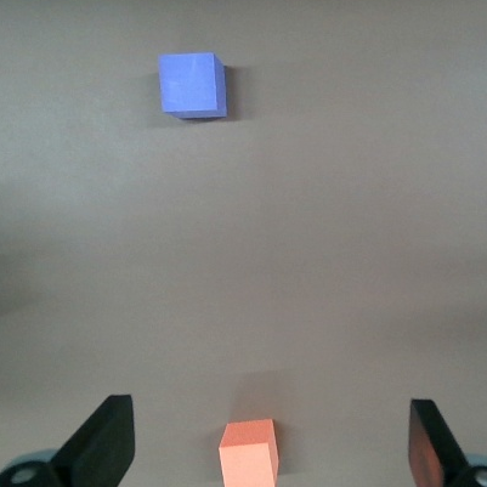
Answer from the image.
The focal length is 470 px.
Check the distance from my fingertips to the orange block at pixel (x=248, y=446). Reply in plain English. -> The gap from the gripper tips to the orange block at pixel (x=248, y=446) is around 44.8cm.
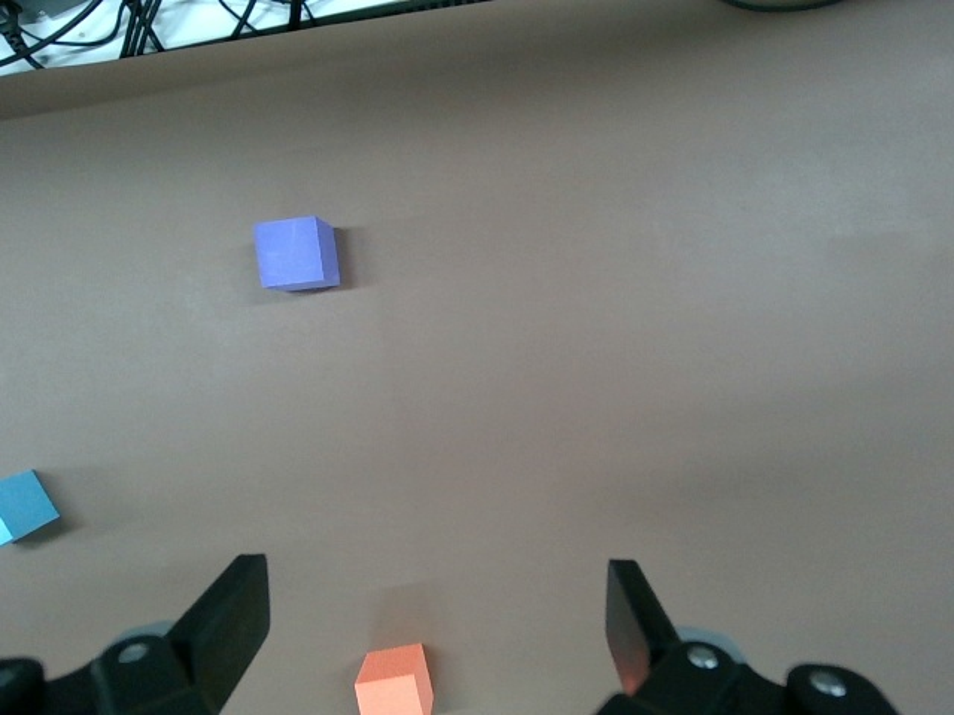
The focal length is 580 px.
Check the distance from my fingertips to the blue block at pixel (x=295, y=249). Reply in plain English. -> The gap from the gripper tips to the blue block at pixel (x=295, y=249) is around 43.4cm.
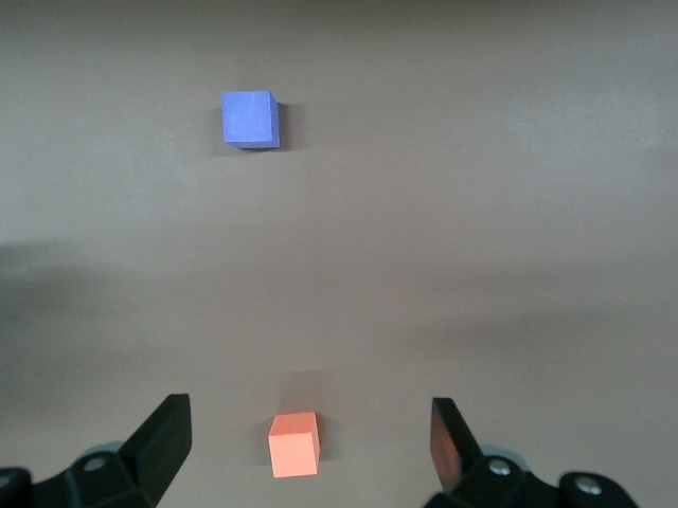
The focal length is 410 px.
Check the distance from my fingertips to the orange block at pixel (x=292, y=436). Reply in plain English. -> The gap from the gripper tips to the orange block at pixel (x=292, y=436) is around 44.6cm.
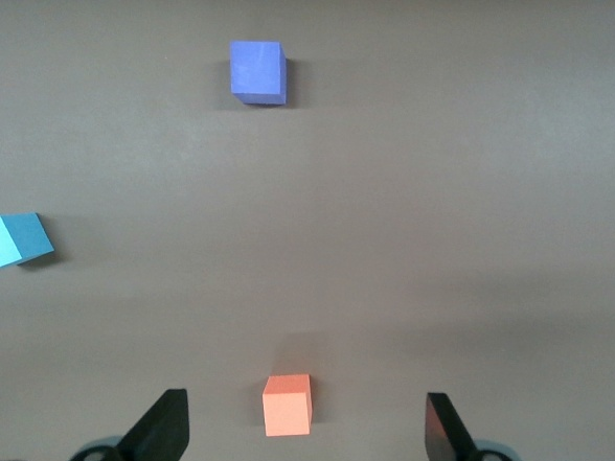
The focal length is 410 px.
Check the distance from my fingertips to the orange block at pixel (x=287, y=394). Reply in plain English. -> The gap from the gripper tips to the orange block at pixel (x=287, y=394) is around 42.1cm.
